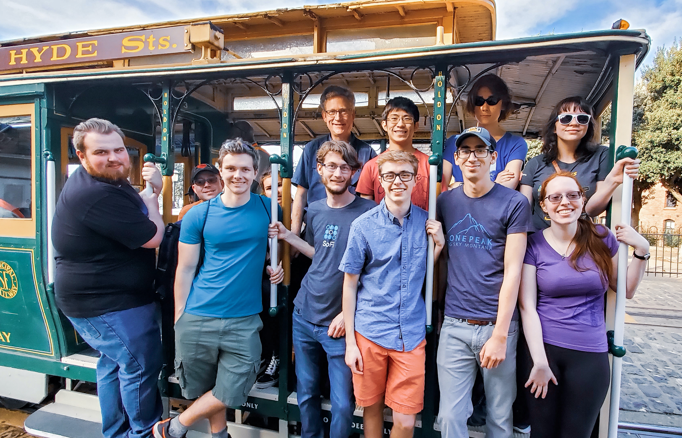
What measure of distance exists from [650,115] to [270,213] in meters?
19.1

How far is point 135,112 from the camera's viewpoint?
4.13 metres

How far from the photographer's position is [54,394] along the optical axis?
366cm

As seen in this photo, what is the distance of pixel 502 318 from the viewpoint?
2000 mm

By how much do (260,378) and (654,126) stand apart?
62.7 ft

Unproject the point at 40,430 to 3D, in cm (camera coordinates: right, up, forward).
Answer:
(-231, -163, 297)

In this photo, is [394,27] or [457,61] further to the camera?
[394,27]

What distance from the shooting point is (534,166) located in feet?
8.25

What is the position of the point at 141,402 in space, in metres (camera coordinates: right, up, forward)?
(-1.35, -1.24, 2.62)

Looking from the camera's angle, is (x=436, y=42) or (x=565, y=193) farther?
(x=436, y=42)

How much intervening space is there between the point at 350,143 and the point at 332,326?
1286 millimetres

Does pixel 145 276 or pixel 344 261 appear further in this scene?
pixel 145 276

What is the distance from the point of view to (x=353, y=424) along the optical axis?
2.67m

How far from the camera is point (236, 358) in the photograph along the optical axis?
2514mm

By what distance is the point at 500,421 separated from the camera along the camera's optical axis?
206cm

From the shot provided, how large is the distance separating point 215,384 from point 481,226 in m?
1.96

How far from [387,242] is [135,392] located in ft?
6.51

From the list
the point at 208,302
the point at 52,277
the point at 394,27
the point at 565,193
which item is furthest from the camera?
the point at 394,27

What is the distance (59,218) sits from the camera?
2.48 meters

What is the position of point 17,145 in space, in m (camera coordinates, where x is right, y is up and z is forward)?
(-2.78, 0.63, 3.33)

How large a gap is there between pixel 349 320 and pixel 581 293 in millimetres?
1236

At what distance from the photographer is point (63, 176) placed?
3426mm

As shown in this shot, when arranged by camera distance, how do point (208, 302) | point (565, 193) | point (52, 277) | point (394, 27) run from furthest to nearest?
point (394, 27)
point (52, 277)
point (208, 302)
point (565, 193)
